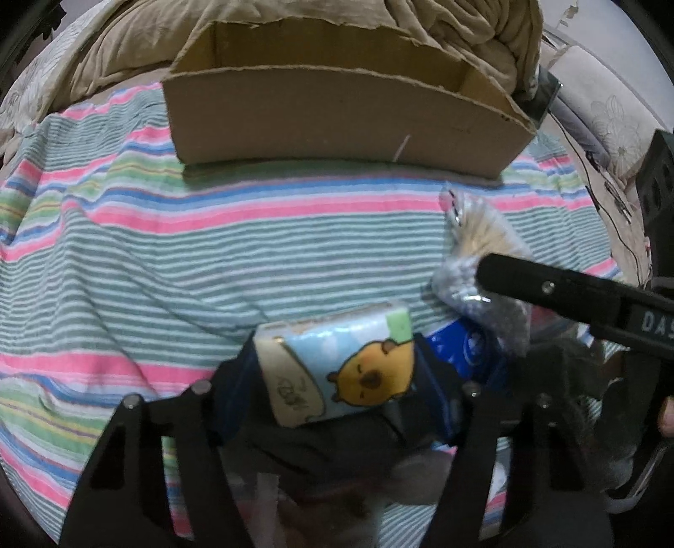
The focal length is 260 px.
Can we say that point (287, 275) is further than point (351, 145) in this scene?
No

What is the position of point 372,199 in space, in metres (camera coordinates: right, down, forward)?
(0.022, -0.044, 0.150)

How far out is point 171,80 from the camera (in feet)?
0.24

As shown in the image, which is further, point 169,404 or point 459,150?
point 459,150

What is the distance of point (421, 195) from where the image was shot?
15.9cm

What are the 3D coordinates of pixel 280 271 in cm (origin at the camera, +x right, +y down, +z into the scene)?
(-2.6, -0.1, 11.9)

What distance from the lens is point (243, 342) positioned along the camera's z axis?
0.365 ft

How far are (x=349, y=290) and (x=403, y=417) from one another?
6.6cm

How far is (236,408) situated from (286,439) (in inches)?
1.36

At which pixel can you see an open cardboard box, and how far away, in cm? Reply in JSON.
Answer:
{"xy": [337, 122], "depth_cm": 12.6}

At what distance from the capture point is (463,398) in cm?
6.9

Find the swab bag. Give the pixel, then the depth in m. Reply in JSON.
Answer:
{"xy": [476, 248], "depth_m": 0.125}

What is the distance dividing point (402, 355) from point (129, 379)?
11.9cm

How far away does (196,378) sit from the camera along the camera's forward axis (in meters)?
0.10

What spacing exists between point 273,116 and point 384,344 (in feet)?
0.40

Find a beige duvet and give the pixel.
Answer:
(127,50)

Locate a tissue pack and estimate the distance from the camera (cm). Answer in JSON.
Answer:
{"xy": [337, 363], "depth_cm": 9.3}

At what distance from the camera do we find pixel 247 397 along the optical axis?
0.08 m

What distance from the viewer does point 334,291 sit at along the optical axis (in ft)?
0.40

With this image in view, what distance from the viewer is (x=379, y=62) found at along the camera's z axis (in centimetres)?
17.8

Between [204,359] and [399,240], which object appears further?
[399,240]

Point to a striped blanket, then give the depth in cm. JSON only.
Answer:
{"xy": [210, 253], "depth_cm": 11.9}
